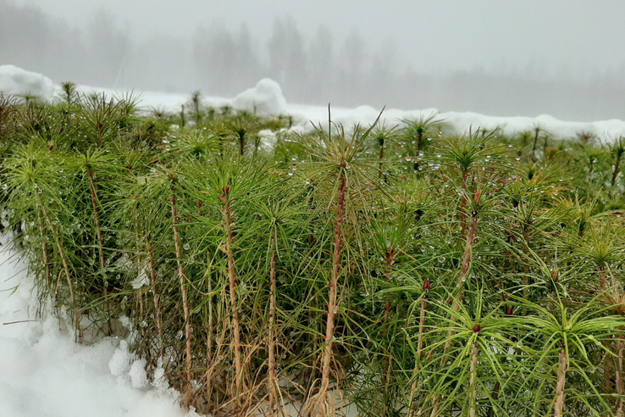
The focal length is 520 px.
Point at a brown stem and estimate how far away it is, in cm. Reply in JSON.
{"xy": [333, 296], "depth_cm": 38.8}
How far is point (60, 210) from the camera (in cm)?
53.9
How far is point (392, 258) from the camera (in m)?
0.40
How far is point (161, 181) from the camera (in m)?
0.43
